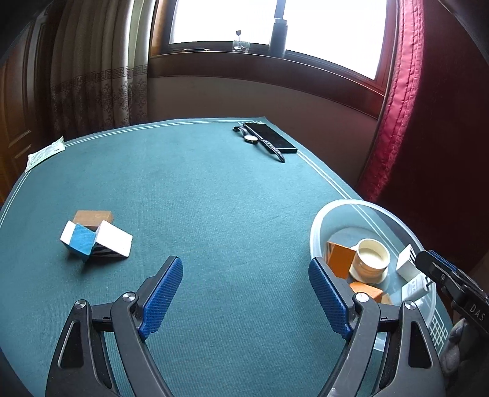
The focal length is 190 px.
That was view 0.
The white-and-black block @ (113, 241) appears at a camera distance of 163 millimetres.
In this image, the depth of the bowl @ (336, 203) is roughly 239 millimetres.
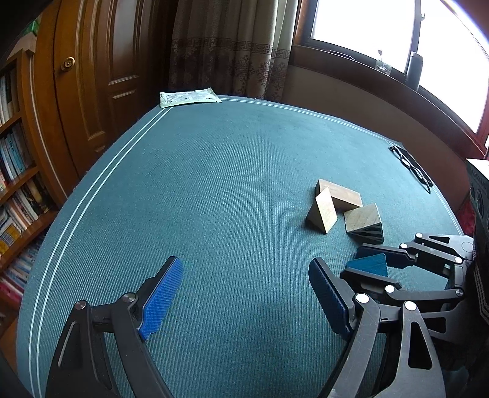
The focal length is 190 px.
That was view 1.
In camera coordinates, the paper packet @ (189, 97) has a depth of 386 millimetres.
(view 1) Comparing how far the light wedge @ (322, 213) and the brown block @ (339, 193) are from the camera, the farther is the brown block.
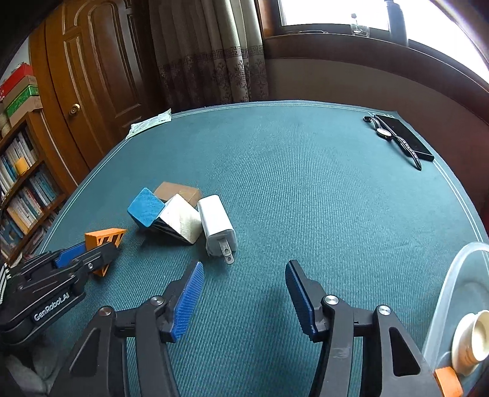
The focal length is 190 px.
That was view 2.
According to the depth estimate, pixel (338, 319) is 62 millimetres from the camera.
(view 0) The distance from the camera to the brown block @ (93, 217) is 179 millimetres.
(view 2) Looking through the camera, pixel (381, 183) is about 182 millimetres away.
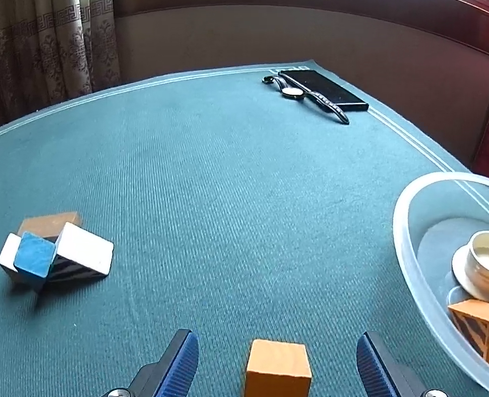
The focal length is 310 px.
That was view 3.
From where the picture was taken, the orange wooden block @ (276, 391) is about 114 millimetres away.
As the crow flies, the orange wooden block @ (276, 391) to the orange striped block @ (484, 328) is 129 millimetres.
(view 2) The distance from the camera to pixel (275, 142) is 268 millimetres.
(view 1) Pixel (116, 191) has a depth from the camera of 174 millimetres.
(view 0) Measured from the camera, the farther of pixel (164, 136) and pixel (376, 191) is pixel (376, 191).
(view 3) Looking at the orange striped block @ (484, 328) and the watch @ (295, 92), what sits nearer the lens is the orange striped block.
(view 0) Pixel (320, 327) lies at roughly 146 millimetres from the camera.
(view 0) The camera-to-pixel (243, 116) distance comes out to 705 millimetres.
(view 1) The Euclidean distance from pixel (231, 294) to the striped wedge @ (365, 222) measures 152 millimetres.
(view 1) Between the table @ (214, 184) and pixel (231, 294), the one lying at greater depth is the table @ (214, 184).
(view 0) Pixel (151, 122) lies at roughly 784 millimetres from the camera.
